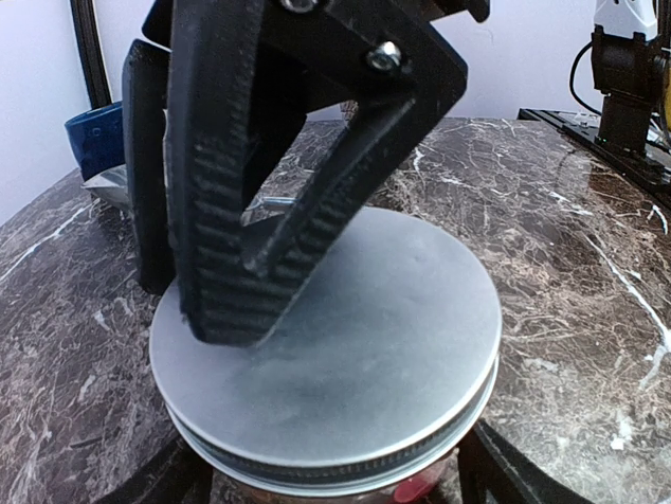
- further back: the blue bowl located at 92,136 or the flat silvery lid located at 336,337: the blue bowl
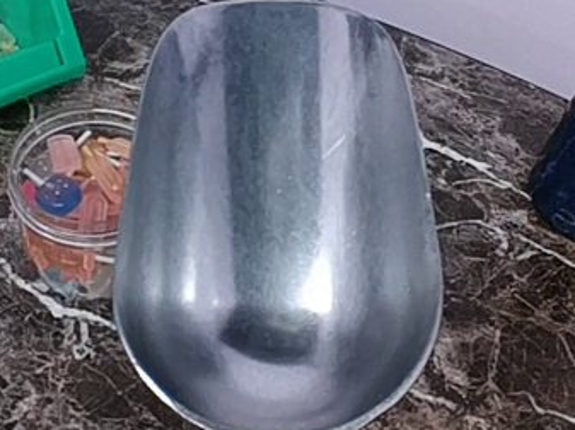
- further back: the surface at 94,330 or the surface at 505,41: the surface at 505,41
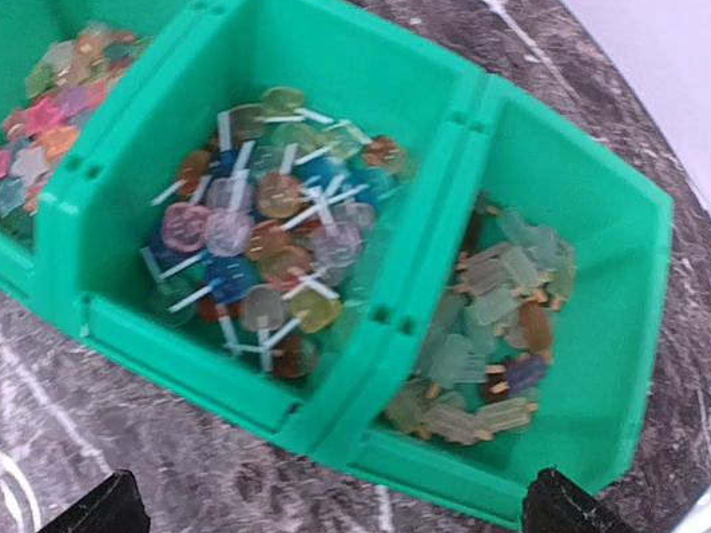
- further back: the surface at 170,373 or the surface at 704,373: the surface at 704,373
